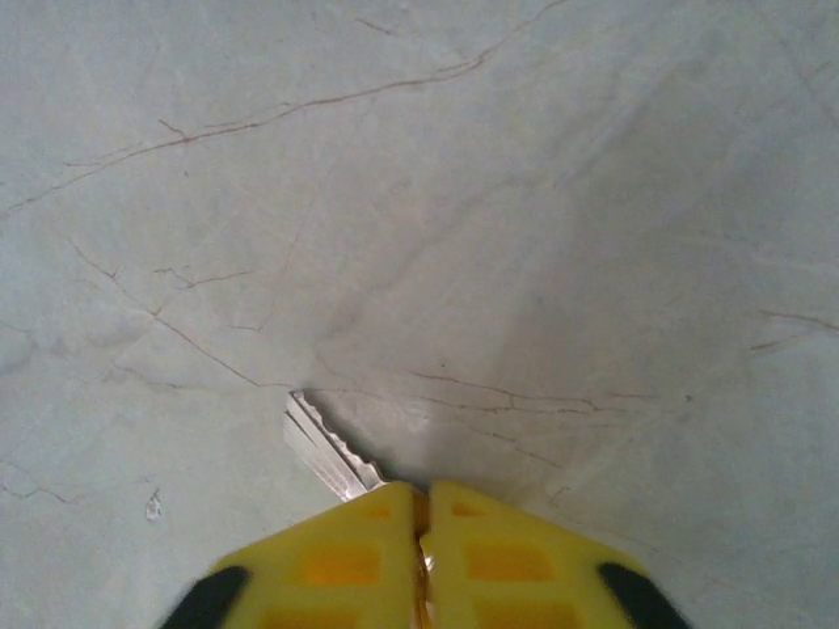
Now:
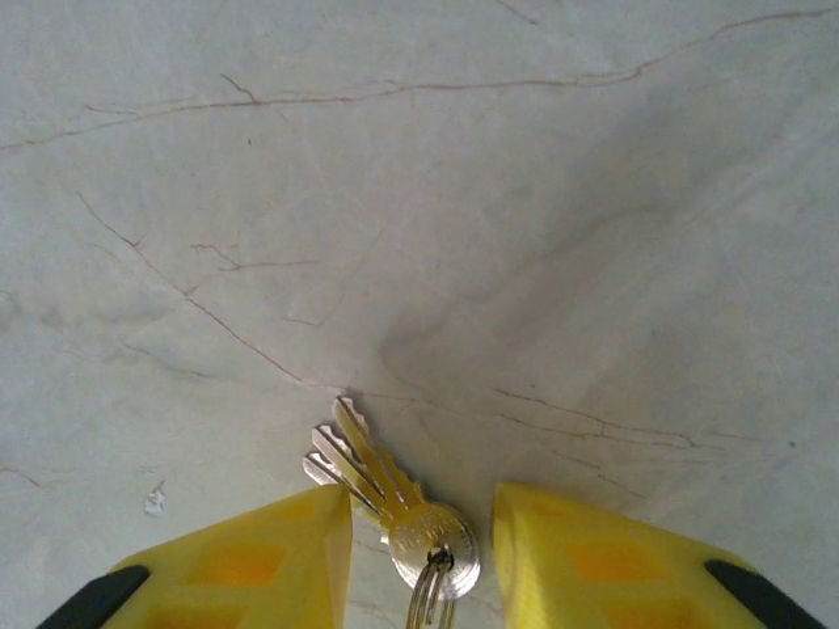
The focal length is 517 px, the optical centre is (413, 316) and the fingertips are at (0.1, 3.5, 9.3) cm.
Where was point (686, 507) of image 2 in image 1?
[600, 474]
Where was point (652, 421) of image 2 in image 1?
[554, 388]
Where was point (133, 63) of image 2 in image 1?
[94, 123]
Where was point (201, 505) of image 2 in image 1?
[190, 508]
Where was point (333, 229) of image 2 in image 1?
[259, 241]
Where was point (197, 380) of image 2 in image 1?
[173, 391]
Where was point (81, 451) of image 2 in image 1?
[93, 466]
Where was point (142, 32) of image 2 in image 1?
[98, 96]
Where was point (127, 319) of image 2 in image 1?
[114, 342]
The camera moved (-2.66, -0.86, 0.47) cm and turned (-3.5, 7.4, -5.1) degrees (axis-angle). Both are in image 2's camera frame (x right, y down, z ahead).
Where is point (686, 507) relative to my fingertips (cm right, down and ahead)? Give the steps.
Same point in image 1: (600, 474)
Lens distortion: small
Without the rotation = (600, 474) rotated by (3.5, -7.4, 5.1) degrees = (513, 447)
Parallax in x = 513 − 686 = -173 px
Pixels from centre = 513 − 413 = 100 px
Depth = (focal length × move right − pixels from centre × move ahead) / parallax = (517 × (-2.66) − 100 × 0.47) / (-173) = (-1375.22 − 47) / (-173) = -1422.22 / (-173) = 8.2 cm
Right of the camera = (x − centre x) × depth / focal length = (686 − 413) × 8.2 / 517 = 4.3 cm
Down from the camera = (y − centre y) × depth / focal length = (507 − 316) × 8.2 / 517 = 3.0 cm
Offset = (right, down, depth) − fingertips = (4.3, 3.0, 8.2) − (0.1, 3.5, 9.3) = (4.2, -0.5, -1.1) cm
If I closed now, would that point be between the fingertips? maybe
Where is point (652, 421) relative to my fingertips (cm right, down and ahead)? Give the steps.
Same point in image 1: (554, 388)
Lens distortion: small
Without the rotation = (554, 388) rotated by (3.5, -7.4, 5.1) degrees = (478, 364)
Parallax in x = 478 − 652 = -174 px
Pixels from centre = 478 − 413 = 65 px
Depth = (focal length × move right − pixels from centre × move ahead) / parallax = (517 × (-2.66) − 65 × 0.47) / (-174) = (-1375.22 − 30.55) / (-174) = -1405.77 / (-174) = 8.1 cm
Right of the camera = (x − centre x) × depth / focal length = (652 − 413) × 8.1 / 517 = 3.7 cm
Down from the camera = (y − centre y) × depth / focal length = (421 − 316) × 8.1 / 517 = 1.6 cm
Offset = (right, down, depth) − fingertips = (3.7, 1.6, 8.1) − (0.1, 3.5, 9.3) = (3.6, -1.9, -1.2) cm
If I closed now, would that point be between the fingertips? no
